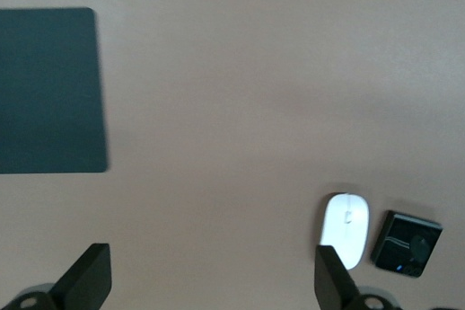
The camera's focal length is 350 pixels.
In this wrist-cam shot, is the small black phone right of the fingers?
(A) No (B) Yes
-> B
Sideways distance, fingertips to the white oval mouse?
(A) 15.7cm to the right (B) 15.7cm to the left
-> A
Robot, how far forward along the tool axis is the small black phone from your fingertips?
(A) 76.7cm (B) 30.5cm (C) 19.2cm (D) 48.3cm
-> B
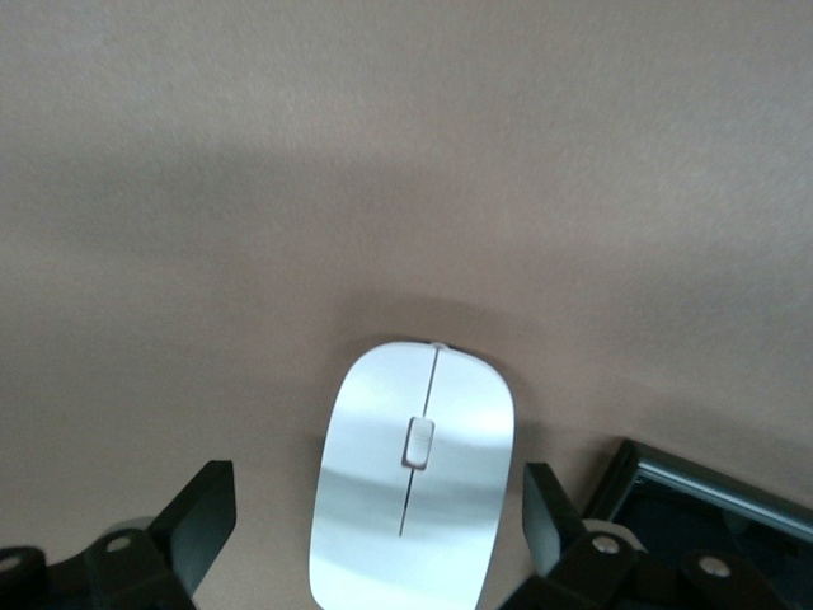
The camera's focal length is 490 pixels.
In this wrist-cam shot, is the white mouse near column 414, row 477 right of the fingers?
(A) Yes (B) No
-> A
